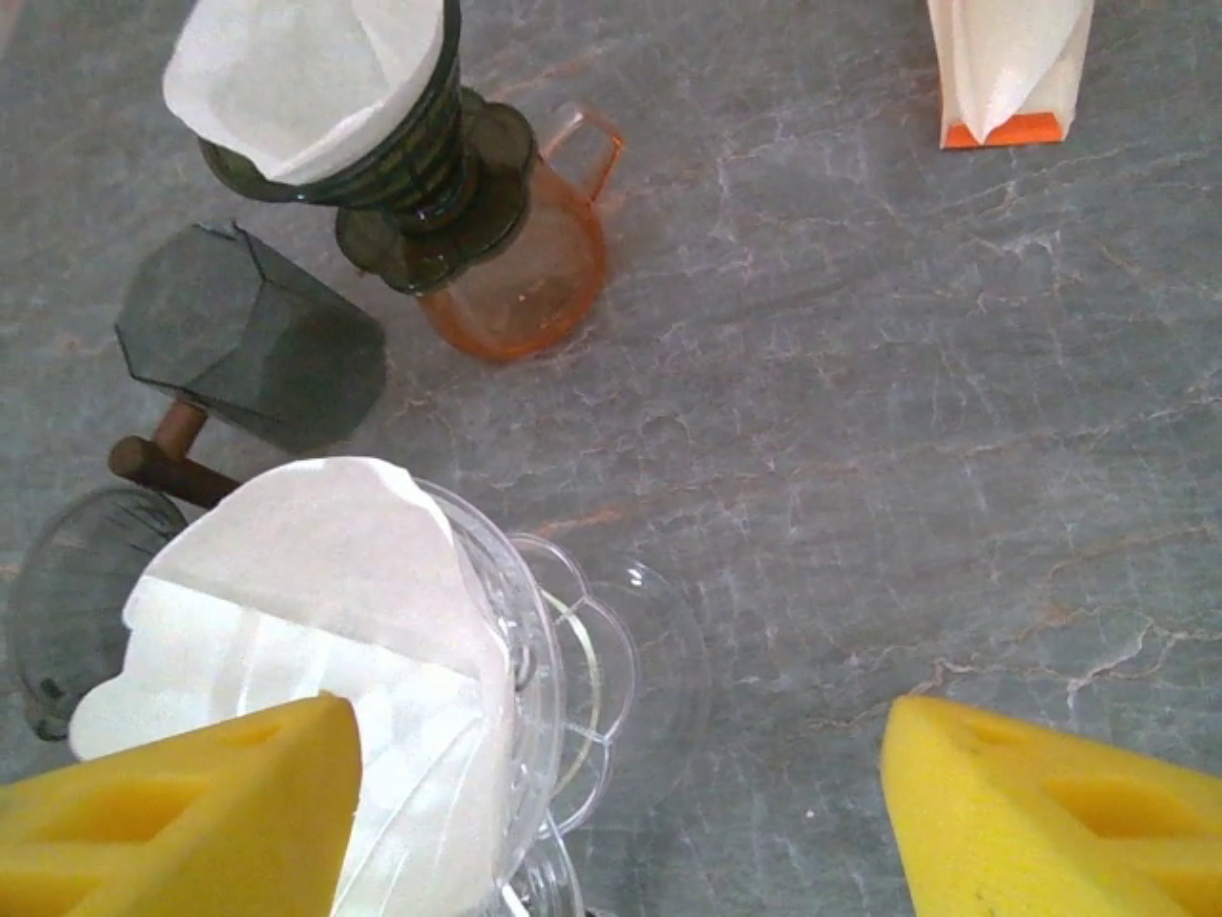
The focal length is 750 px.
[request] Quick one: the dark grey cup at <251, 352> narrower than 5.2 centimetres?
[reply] no
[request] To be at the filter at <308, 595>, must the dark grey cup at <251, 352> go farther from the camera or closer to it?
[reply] closer
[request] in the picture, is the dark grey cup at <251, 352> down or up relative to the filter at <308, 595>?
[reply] up
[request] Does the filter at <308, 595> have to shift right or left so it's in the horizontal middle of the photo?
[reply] right
